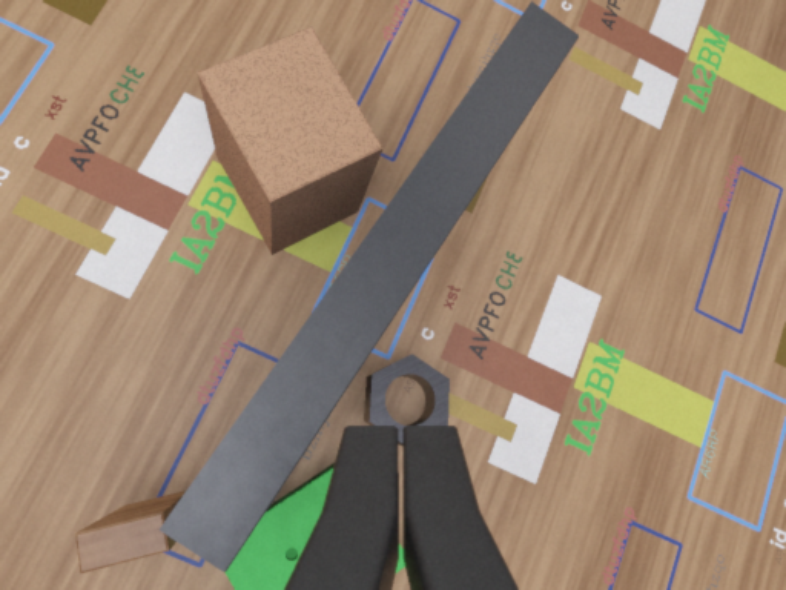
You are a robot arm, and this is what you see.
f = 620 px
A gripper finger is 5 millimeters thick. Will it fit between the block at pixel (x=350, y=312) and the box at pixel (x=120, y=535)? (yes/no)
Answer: Yes.
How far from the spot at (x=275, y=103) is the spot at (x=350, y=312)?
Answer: 110 millimeters.
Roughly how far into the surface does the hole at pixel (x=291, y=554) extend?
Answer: 5 millimeters.
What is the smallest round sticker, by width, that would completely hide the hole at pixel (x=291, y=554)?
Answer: 6 millimeters.
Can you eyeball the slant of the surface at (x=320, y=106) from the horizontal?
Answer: 0 degrees.
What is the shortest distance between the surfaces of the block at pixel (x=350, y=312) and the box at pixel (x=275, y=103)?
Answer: 18 millimeters.
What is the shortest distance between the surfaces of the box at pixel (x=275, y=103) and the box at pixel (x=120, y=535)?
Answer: 120 millimeters.
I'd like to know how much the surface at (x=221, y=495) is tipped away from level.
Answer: 0 degrees.
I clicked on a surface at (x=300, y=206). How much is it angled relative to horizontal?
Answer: 90 degrees.
